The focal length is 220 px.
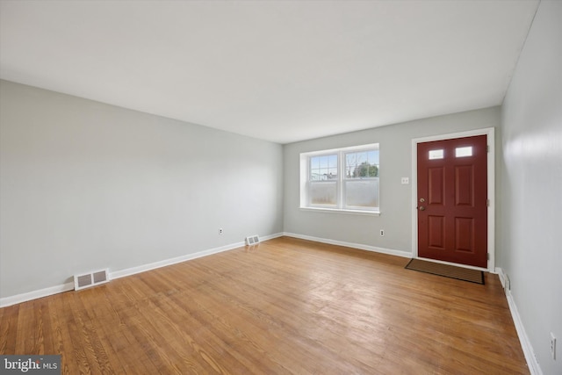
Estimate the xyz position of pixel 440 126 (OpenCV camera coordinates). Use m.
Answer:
(2.68, -1.04, 3.74)

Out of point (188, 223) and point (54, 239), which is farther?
point (188, 223)

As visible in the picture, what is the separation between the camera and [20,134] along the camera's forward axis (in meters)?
2.58

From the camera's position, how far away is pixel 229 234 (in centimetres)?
479

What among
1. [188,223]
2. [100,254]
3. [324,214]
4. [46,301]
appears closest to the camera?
[46,301]

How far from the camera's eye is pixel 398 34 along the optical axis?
1.76 meters

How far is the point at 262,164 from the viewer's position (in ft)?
18.2

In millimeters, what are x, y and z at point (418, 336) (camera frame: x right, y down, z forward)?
(1193, 1296, 1930)

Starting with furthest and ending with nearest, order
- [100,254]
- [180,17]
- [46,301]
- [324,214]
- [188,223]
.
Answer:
[324,214], [188,223], [100,254], [46,301], [180,17]

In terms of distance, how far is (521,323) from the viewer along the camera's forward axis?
1904mm

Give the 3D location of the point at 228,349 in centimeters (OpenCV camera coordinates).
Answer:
(-42, 131, 180)

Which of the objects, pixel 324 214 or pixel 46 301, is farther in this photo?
pixel 324 214

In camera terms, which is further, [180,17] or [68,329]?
[68,329]

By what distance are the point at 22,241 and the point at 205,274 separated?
2150 millimetres

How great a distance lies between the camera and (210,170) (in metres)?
4.46

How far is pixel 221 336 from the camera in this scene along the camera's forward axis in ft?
6.41

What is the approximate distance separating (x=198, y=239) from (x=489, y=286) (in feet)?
14.7

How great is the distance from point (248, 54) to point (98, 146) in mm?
2598

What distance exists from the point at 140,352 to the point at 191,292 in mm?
1049

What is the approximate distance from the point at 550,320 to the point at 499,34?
2.04 meters

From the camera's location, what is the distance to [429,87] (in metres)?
2.69

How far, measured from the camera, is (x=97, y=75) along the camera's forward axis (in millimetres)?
2428

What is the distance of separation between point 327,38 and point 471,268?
3960 mm
